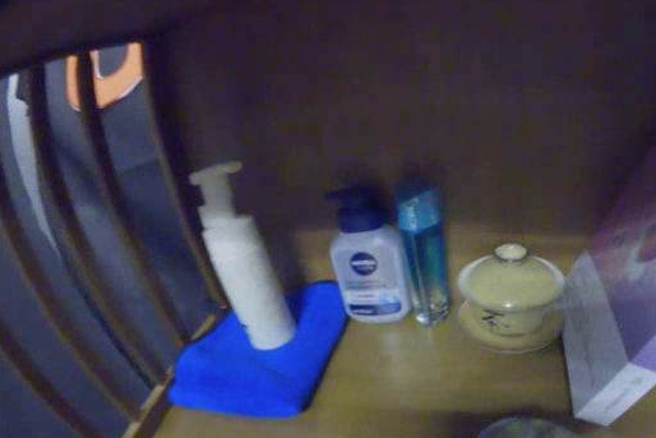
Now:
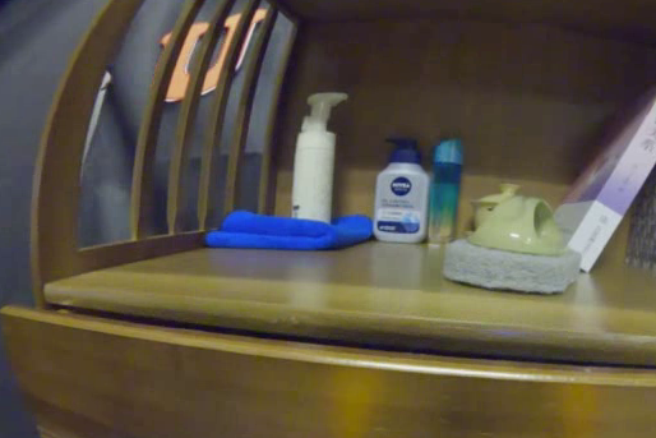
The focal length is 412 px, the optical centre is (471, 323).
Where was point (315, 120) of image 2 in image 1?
[216, 210]
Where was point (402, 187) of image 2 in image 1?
[366, 264]
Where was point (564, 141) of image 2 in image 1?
[589, 153]
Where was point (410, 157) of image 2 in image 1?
[366, 224]
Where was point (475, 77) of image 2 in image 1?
[433, 62]
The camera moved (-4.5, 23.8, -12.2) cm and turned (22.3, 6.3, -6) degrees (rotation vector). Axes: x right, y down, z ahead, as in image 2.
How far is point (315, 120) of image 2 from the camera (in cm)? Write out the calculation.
Same point in image 1: (216, 210)
Lens distortion: too large to triangulate
Depth ≈ 38.5 cm
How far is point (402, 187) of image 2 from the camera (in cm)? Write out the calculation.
Same point in image 1: (366, 264)
Lens distortion: too large to triangulate
Depth ≈ 43.6 cm
